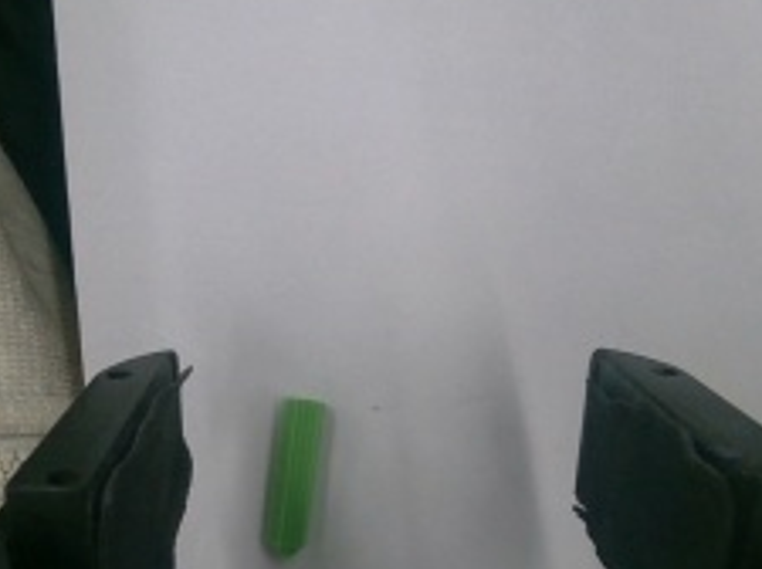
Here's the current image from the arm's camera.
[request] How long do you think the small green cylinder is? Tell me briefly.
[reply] I'd put the small green cylinder at 26 millimeters.
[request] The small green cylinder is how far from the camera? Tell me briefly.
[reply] I'd say 120 millimeters.
